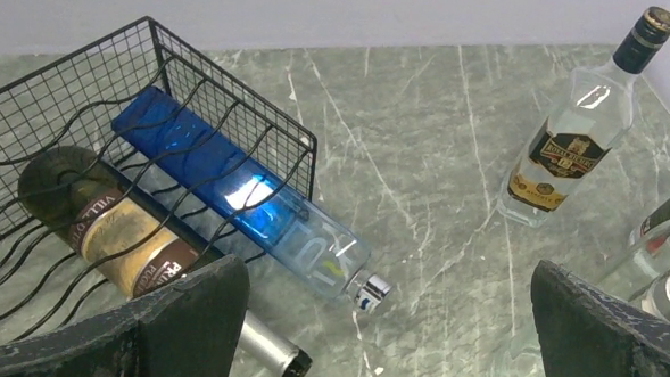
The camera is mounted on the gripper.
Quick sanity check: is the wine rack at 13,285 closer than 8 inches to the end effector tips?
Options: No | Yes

No

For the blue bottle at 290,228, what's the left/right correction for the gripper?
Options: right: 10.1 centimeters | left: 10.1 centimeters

left: 10.1 centimeters

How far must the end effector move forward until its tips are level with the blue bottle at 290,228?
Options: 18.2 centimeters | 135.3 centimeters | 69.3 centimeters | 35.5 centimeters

18.2 centimeters

